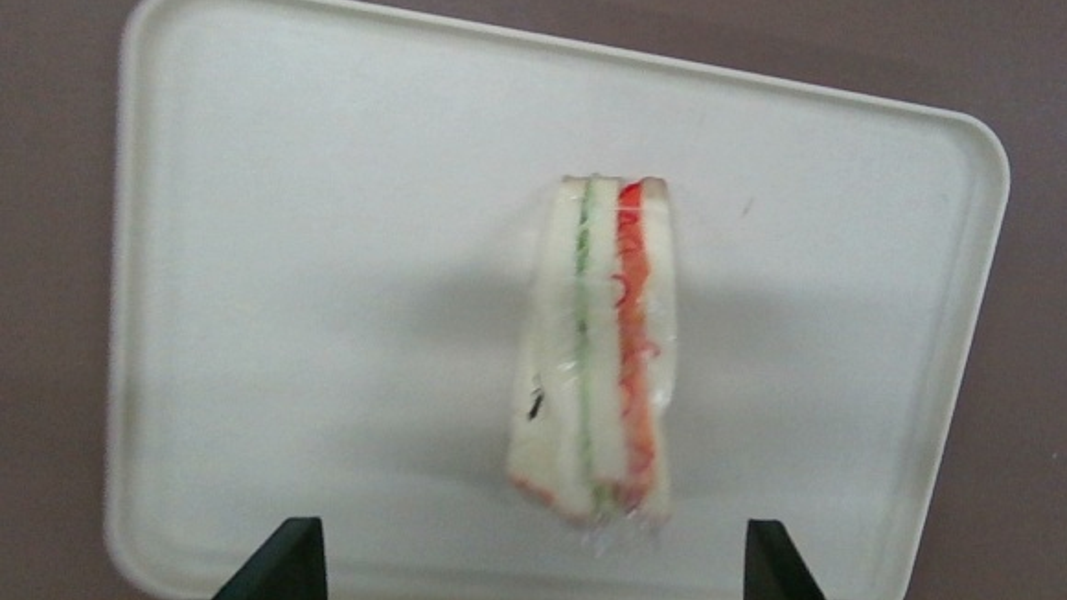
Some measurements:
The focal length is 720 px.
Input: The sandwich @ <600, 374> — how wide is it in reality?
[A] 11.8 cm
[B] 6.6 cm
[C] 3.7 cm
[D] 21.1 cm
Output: B
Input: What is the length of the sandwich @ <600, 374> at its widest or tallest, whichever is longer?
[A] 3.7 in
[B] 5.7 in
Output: B
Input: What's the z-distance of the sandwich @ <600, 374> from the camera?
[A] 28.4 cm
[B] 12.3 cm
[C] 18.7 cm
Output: A
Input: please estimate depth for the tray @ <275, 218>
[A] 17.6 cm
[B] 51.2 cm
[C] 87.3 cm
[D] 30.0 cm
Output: D
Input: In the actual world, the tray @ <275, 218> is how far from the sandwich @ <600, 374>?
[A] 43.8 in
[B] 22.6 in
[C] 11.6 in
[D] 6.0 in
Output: D
